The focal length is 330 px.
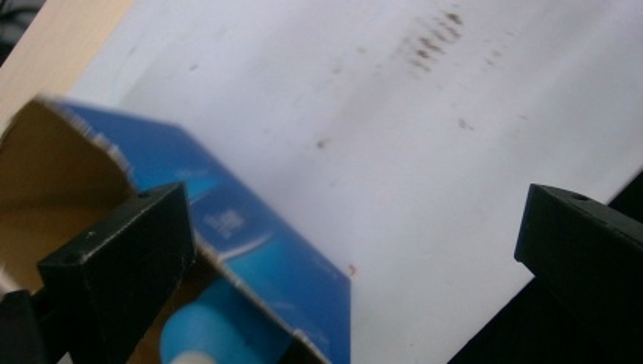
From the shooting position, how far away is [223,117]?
34.4 cm

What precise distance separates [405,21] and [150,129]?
258mm

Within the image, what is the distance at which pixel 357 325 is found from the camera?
13.90 inches

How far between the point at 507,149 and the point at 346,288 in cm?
21.1

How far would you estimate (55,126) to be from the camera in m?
0.218

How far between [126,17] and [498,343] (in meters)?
0.556

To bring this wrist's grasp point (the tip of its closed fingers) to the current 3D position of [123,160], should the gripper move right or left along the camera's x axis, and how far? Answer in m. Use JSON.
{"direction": "left", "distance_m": 0.128}

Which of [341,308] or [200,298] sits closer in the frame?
[200,298]

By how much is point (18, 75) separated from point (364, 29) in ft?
1.234

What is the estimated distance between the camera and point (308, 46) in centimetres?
33.3

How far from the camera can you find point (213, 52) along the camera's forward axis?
13.38 inches

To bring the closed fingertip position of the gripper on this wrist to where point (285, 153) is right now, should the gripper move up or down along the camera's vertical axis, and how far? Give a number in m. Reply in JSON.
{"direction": "up", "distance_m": 0.037}

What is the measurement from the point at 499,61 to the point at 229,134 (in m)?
0.281

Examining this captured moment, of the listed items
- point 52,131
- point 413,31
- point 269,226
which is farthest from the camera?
point 413,31

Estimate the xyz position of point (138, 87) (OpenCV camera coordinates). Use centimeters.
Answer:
(-19.5, -10.1, 34.8)

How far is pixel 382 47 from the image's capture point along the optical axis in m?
0.328

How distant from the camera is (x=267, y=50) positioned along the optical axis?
0.336m

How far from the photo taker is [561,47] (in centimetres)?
31.8

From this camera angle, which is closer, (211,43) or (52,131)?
(52,131)

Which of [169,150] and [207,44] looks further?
[207,44]

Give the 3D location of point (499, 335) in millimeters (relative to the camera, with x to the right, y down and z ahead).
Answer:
(211, 182, 387)

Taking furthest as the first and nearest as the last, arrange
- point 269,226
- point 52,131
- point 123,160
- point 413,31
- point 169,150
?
point 413,31, point 269,226, point 169,150, point 52,131, point 123,160

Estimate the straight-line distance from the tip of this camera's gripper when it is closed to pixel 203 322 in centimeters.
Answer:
12.9

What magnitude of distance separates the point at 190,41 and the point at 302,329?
0.303 metres

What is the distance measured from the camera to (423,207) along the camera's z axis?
13.31 inches

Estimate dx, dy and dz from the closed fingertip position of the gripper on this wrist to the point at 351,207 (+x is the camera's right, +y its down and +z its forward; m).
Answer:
(0.021, 0.018, 0.229)

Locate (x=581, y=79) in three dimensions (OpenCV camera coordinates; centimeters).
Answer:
(25.4, -10.1, 31.9)
